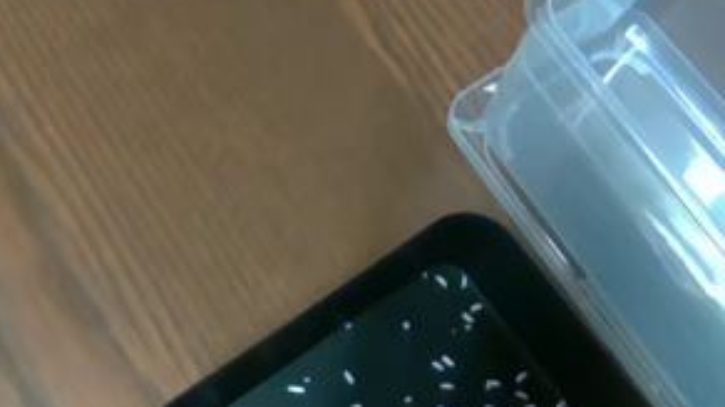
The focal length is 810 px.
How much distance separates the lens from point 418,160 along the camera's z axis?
0.406 meters

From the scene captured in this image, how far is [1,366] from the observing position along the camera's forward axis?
0.325 m

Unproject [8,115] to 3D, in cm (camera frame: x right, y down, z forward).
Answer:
(-16.7, -4.2, 37.0)

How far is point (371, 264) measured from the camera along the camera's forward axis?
1.241 feet

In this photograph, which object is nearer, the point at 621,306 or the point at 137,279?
the point at 137,279

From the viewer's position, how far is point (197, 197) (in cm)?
37.3

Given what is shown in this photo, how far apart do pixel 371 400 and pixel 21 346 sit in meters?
0.153

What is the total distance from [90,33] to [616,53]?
10.86 inches

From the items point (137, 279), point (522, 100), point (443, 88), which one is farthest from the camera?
point (443, 88)

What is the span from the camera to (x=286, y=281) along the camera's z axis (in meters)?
0.367

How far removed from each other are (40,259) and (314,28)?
0.181 meters

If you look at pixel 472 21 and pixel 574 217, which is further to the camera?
pixel 472 21

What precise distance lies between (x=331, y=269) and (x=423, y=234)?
4.8 centimetres

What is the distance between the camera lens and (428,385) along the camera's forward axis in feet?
1.185

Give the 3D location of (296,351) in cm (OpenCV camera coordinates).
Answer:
(-3.0, 6.6, 35.3)

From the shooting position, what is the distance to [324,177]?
15.41 inches

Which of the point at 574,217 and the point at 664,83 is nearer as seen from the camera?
the point at 574,217

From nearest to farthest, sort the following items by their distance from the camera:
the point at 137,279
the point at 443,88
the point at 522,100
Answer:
the point at 137,279
the point at 522,100
the point at 443,88

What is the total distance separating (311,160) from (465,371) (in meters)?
0.123

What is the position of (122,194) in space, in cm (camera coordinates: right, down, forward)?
(-11.1, -0.4, 36.6)

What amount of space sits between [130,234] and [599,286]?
221mm

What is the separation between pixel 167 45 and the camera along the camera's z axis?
40.2 cm

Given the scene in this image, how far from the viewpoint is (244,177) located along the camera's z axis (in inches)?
15.06
